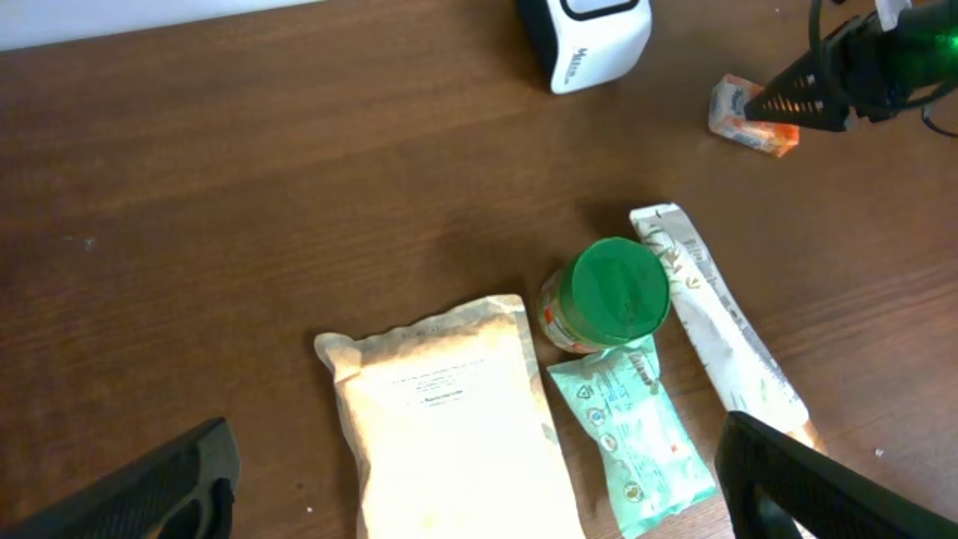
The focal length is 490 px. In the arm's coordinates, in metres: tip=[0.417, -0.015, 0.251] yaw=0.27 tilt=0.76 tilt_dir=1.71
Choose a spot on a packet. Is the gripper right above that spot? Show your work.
Packet: pixel (443, 406)
Where the gripper would land: (429, 424)
Offset right in the image ≈ 0.009 m
Offset up in the image ≈ 0.012 m
Image right, in the arm's axes = (cos(yaw), sin(yaw)) = (cos(0.27), sin(0.27)) = (0.964, 0.267)
Image up, in the arm's axes = (-sin(yaw), cos(yaw)) = (-0.267, 0.964)
Move = offset right × image right + offset up × image up = 0.009 × (0.964, 0.267) + 0.012 × (-0.267, 0.964) = (0.005, 0.014) m
Target = tip + move = (0.417, -0.015) + (0.005, 0.014) = (0.422, -0.001) m
Length of the move = √(0.005² + 0.014²) = 0.015 m
Lined up (within 0.02 m)? 0.015 < 0.02, so yes
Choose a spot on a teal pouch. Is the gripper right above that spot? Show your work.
Teal pouch: pixel (660, 481)
Where the gripper would land: (429, 424)
Offset right in the image ≈ 0.153 m
Offset up in the image ≈ -0.034 m
Image right, in the arm's axes = (cos(yaw), sin(yaw)) = (cos(0.27), sin(0.27)) = (0.964, 0.267)
Image up, in the arm's axes = (-sin(yaw), cos(yaw)) = (-0.267, 0.964)
Move = offset right × image right + offset up × image up = 0.153 × (0.964, 0.267) + (-0.034) × (-0.267, 0.964) = (0.157, 0.008) m
Target = tip + move = (0.417, -0.015) + (0.157, 0.008) = (0.574, -0.007) m
Length of the move = √(0.157² + 0.008²) = 0.157 m
Lined up (within 0.02 m)? 0.157 ≥ 0.02, so no
